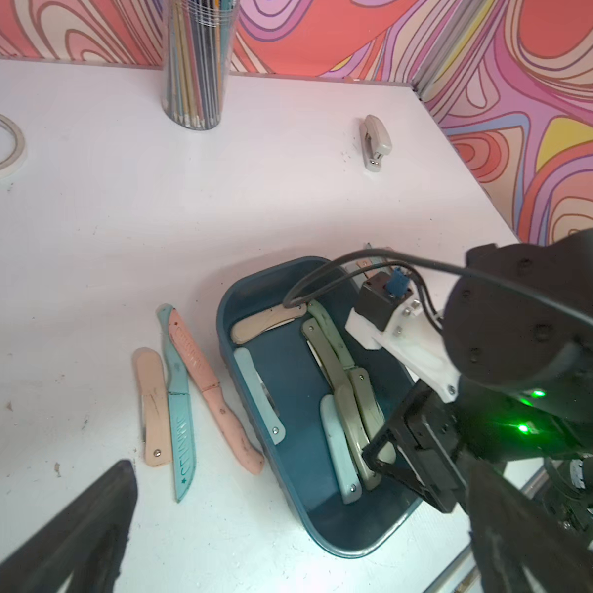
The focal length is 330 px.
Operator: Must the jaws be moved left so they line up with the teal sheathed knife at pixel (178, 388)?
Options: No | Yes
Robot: Yes
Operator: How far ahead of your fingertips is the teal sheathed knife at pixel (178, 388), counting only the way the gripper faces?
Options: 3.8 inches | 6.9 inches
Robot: 6.9 inches
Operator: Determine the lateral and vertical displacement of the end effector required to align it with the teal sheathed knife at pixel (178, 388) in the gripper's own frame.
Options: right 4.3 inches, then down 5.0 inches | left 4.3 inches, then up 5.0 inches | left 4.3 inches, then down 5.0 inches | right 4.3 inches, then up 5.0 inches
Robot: left 4.3 inches, then down 5.0 inches
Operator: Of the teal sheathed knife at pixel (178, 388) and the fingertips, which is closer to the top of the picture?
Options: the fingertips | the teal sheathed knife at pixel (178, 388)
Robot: the teal sheathed knife at pixel (178, 388)
